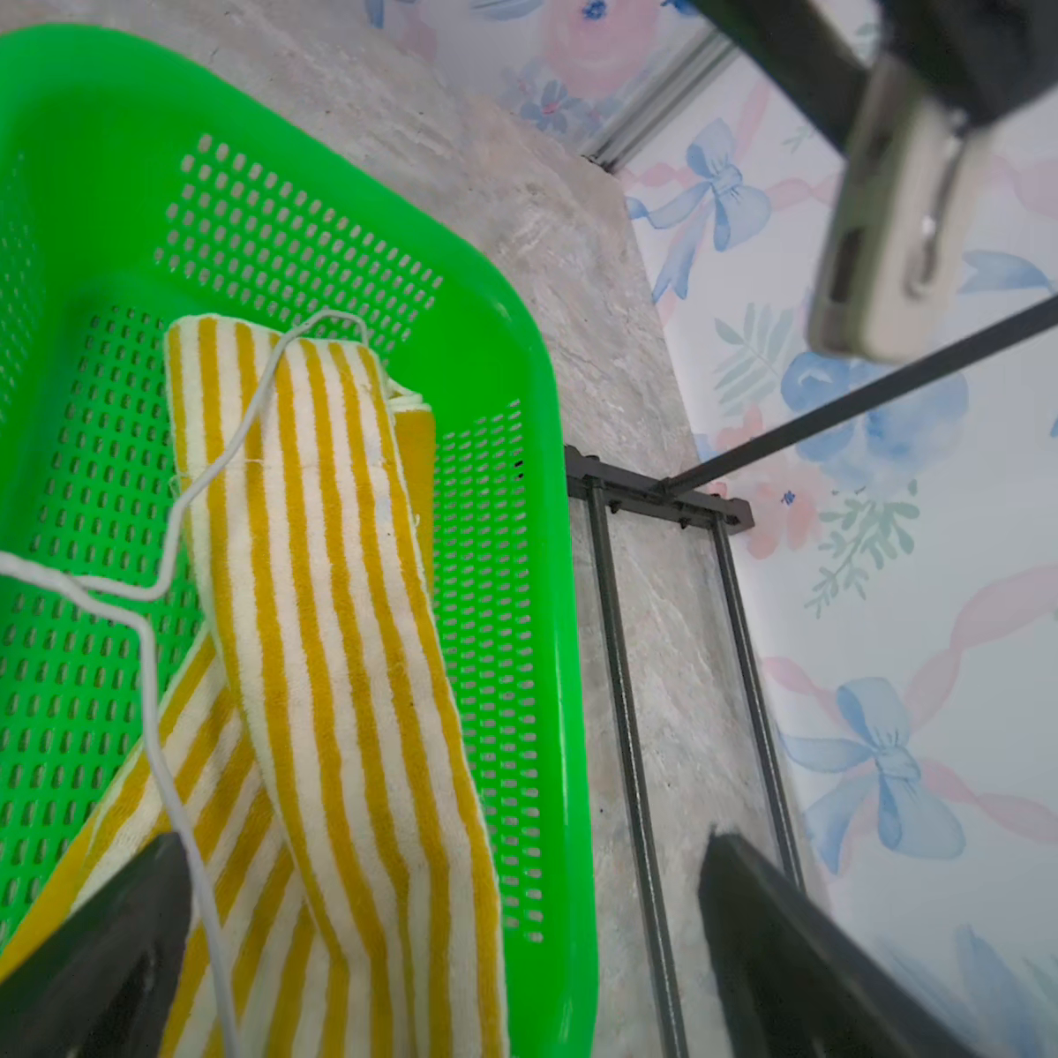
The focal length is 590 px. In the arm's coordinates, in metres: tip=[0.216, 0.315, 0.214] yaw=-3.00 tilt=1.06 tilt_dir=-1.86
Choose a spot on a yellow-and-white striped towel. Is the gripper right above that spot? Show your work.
Yellow-and-white striped towel: at (312, 736)
Where the gripper would land: (162, 847)
Error right in the picture ≈ 0.027 m
Error up in the picture ≈ 0.036 m
Picture right, in the arm's axes = (cos(yaw), sin(yaw)) = (cos(-3.00), sin(-3.00)) = (-0.990, -0.141)
Picture up, in the arm's axes = (-sin(yaw), cos(yaw)) = (0.141, -0.990)
Move = error right × picture right + error up × picture up = 0.027 × (-0.990, -0.141) + 0.036 × (0.141, -0.990) = (-0.022, -0.039) m
Target = tip + move = (0.216, 0.315) + (-0.022, -0.039) = (0.194, 0.276) m
Distance to move = √((-0.022)² + (-0.039)²) = 0.045 m
Lined up (within 0.02 m)? 0.045 ≥ 0.02, so no
